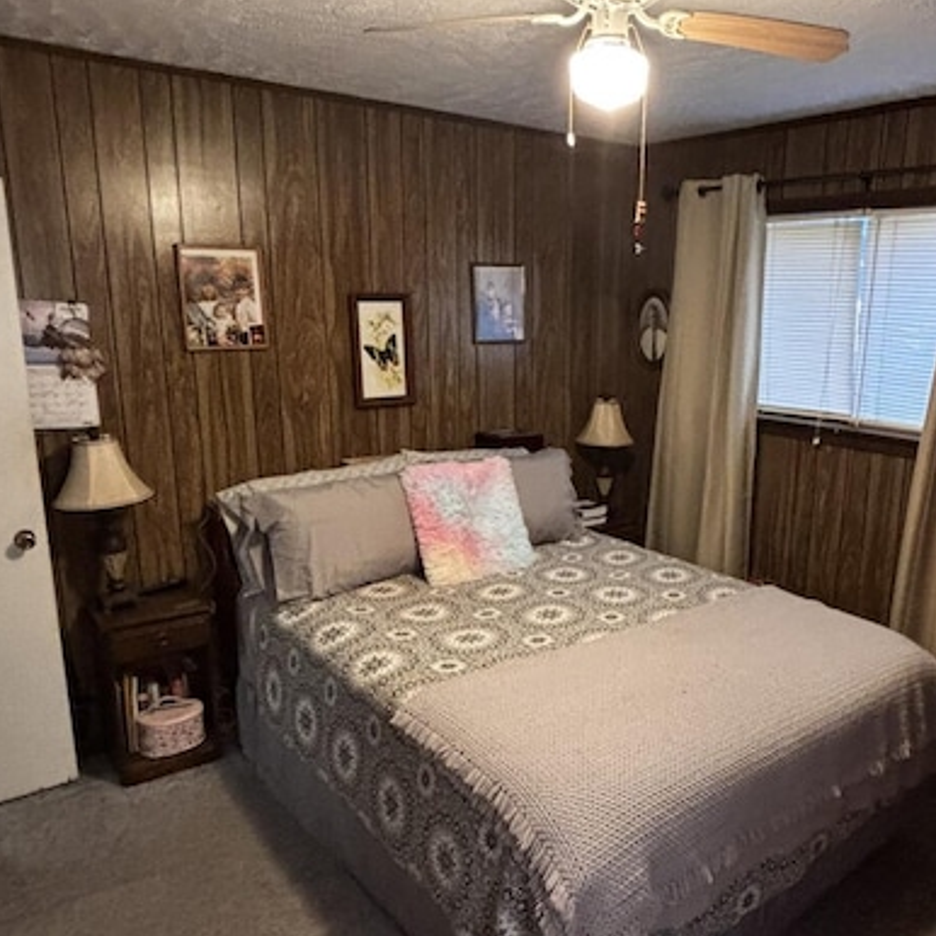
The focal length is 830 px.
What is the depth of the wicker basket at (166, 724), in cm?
294.5
